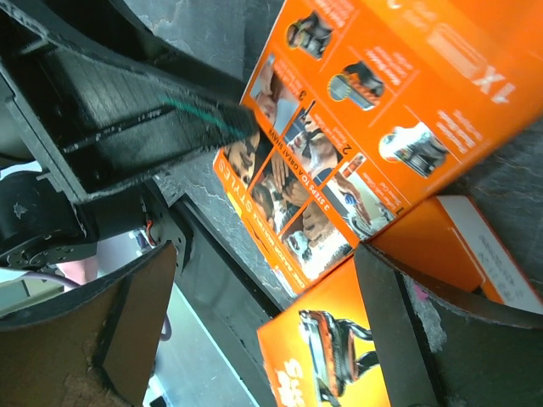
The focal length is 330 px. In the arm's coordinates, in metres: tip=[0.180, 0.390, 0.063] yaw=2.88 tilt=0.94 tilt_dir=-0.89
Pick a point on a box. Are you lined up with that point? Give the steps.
Box: pixel (377, 97)
Spot straight below the gripper: (307, 231)
Error right in the image ≈ 0.032 m
Error up in the image ≈ 0.066 m
Image right, in the arm's axes = (cos(yaw), sin(yaw)) = (cos(2.88), sin(2.88)) = (-0.966, 0.259)
Image up, in the arm's axes = (-sin(yaw), cos(yaw)) = (-0.259, -0.966)
Move = error right × image right + error up × image up = 0.032 × (-0.966, 0.259) + 0.066 × (-0.259, -0.966) = (-0.048, -0.055) m
New position = tip + move = (0.180, 0.390) + (-0.048, -0.055) = (0.132, 0.335) m
Distance to move = √((-0.048)² + (-0.055)²) = 0.073 m
Lined up (within 0.02 m)? 0.073 ≥ 0.02, so no
